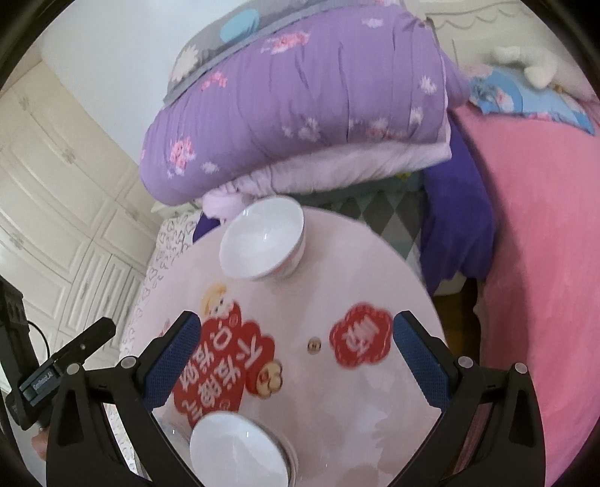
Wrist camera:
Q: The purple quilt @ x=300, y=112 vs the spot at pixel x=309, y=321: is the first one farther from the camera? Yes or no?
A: Yes.
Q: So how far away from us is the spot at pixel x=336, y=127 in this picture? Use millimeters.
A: 388 mm from the camera.
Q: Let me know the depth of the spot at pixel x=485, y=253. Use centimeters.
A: 38.2 cm, roughly.
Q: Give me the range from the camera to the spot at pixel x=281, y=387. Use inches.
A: About 8.8 in.
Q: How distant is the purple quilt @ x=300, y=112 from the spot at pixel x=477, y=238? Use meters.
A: Looks like 0.434 m.
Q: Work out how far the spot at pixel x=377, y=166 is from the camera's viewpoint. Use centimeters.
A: Around 49.0 cm.
